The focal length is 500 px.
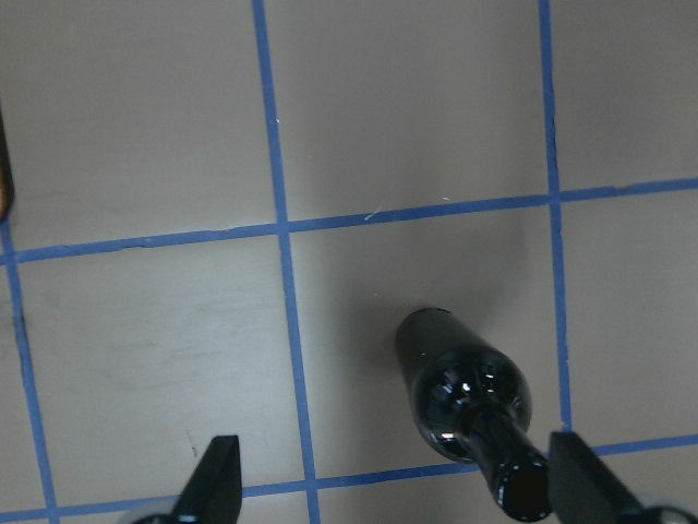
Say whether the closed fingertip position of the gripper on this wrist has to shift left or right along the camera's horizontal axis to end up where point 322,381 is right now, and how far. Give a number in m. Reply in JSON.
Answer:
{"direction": "left", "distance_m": 0.041}

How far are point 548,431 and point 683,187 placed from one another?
25.2 centimetres

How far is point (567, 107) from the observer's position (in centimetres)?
43.8

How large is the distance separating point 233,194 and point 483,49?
9.79 inches

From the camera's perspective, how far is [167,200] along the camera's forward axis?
0.439 metres

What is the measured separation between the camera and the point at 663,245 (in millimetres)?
452

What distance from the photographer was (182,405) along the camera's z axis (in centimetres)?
45.8

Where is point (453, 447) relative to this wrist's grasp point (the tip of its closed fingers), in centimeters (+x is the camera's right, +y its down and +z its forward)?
(4.5, 4.8, 12.9)

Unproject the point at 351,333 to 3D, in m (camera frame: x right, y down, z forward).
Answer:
(-0.002, 0.065, 0.455)

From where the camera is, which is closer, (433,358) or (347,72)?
(433,358)

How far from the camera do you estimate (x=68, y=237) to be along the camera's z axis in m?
0.441

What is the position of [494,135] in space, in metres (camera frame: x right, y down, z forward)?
(0.123, -0.109, 0.440)

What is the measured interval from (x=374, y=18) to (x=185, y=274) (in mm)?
275

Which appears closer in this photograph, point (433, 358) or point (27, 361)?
point (433, 358)

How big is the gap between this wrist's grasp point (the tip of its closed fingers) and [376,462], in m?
0.333

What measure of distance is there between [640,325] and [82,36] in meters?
0.552

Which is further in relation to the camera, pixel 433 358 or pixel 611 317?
pixel 611 317

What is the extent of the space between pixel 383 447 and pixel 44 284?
337 mm

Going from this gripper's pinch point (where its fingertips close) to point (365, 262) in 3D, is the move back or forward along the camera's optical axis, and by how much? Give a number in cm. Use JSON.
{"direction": "forward", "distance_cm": 28.8}

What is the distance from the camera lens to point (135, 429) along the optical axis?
0.459 meters

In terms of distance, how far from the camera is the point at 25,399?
0.454m

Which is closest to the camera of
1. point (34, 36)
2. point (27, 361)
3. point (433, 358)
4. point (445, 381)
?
point (445, 381)

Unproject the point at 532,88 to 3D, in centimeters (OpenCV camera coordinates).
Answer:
(15.5, -14.9, 43.6)

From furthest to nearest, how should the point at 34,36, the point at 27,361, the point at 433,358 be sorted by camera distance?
the point at 27,361 > the point at 34,36 > the point at 433,358

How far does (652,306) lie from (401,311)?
22.9 cm

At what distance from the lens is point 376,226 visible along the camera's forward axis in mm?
445

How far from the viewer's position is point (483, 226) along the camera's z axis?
44.7 centimetres
